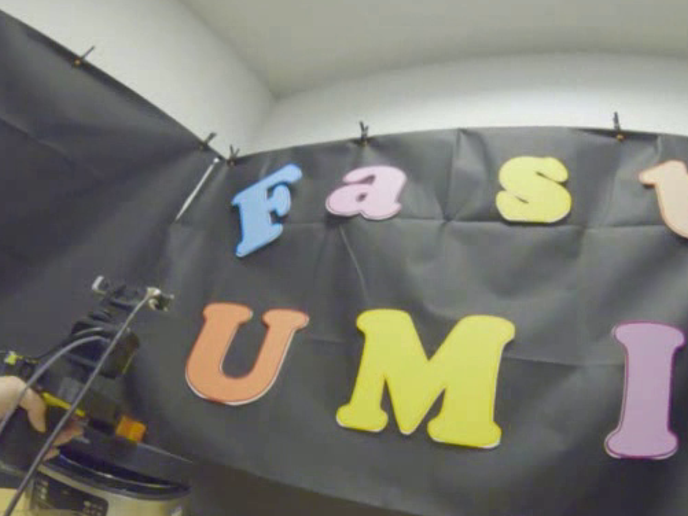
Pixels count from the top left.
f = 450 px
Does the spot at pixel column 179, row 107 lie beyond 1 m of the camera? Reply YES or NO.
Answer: YES
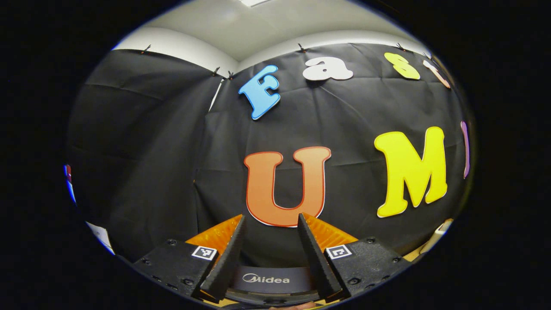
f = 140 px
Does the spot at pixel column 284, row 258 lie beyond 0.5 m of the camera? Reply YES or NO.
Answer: NO
